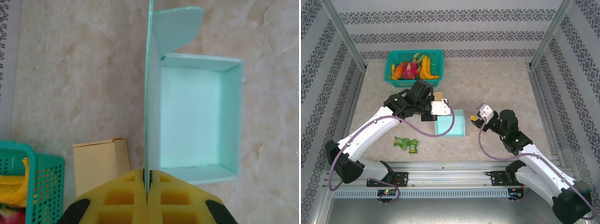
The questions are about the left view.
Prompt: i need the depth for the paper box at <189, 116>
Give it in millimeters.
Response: around 247 mm

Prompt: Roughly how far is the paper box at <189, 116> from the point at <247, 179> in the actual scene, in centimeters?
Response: around 13.6 cm

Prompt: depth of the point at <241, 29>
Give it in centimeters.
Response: around 29.9 cm

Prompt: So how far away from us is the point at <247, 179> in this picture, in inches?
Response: around 10.8 in

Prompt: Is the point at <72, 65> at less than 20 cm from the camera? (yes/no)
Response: no

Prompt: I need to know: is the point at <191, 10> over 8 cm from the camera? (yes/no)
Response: yes

